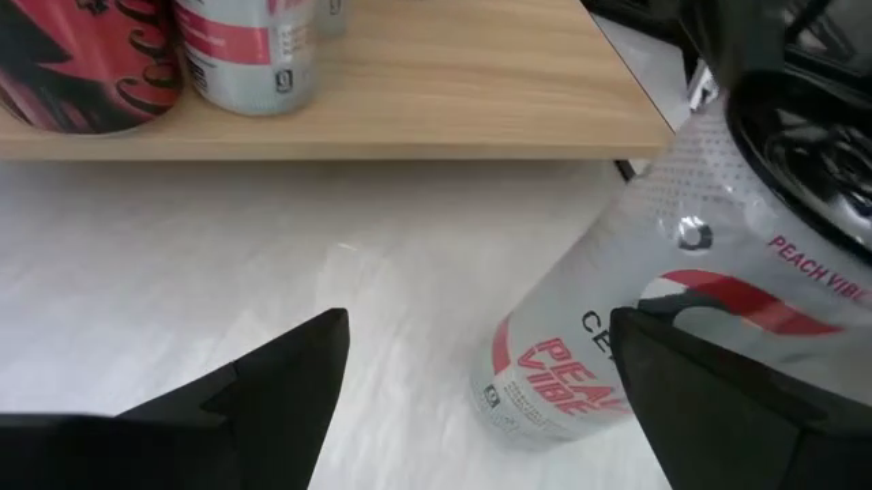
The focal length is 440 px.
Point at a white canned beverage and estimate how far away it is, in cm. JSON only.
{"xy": [250, 38], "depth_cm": 17.1}
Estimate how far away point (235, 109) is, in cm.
19.8
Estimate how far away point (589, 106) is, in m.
0.276
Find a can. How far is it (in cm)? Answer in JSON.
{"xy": [89, 60], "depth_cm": 14.9}
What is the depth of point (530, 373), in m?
0.159
